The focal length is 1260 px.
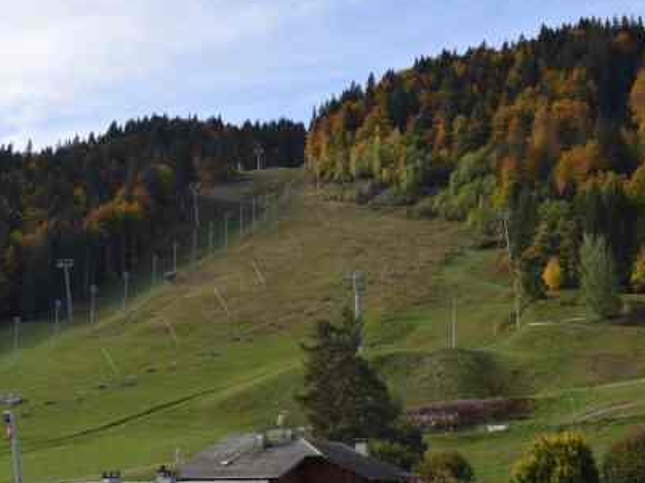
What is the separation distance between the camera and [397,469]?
66991 mm

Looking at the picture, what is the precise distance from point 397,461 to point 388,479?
8.01 meters

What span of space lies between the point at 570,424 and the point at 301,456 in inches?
932

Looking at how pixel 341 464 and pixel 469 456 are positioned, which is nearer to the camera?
pixel 341 464

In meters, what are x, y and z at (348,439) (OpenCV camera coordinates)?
(1.59, 12.33, 78.66)

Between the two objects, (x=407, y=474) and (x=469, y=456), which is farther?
(x=469, y=456)

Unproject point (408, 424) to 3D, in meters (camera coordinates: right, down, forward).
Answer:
(5.42, 11.50, 79.31)

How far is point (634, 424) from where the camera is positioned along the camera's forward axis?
3000 inches

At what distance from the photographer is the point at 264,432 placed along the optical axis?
66.8 m

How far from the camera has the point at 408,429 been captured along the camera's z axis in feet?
256

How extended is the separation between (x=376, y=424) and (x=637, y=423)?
15.7 m

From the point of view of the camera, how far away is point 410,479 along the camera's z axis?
2562 inches

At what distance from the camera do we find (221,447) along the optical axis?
67.1 meters

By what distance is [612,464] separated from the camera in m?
59.2

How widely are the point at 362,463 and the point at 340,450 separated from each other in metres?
1.64

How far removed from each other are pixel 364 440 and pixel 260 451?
38.1 ft

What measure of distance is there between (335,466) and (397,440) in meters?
14.9

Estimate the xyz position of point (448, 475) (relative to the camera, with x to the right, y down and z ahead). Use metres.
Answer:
(5.47, 10.15, 54.71)

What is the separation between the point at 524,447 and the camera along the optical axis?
255 ft

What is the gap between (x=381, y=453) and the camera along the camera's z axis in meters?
71.7
